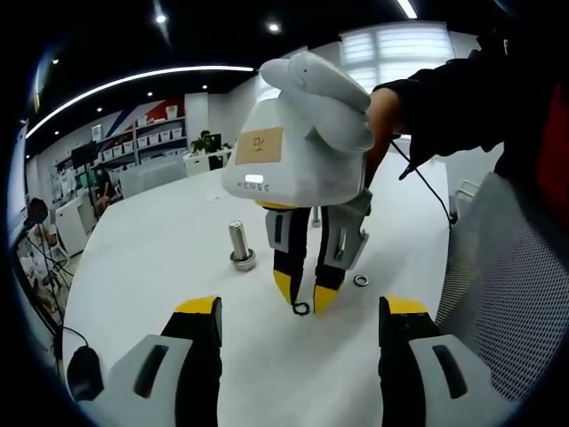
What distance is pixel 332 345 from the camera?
0.143 metres

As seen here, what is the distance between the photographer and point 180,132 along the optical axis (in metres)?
4.170

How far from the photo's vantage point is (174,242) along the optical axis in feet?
1.050

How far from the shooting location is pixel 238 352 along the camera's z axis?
137 mm

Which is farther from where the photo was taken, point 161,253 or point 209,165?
point 209,165

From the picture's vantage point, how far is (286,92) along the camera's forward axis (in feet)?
0.200

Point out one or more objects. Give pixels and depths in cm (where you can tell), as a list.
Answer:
- large upright bolt (241, 245): 23.8 cm
- thin small bolt (315, 215)

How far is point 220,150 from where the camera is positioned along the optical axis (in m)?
3.197

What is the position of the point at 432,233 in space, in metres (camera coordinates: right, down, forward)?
(0.275, 0.031, 0.302)

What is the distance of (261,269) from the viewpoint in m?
0.251

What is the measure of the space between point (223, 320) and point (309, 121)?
20.0 cm

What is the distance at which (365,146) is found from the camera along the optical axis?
6.5 cm

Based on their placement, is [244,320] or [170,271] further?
[170,271]

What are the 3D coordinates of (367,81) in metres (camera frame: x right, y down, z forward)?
(0.997, -1.874, 1.936)

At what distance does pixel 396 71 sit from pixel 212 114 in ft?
16.825

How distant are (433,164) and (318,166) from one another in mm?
1593

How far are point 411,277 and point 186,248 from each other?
36.8 centimetres

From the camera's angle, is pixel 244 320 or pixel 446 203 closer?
pixel 244 320
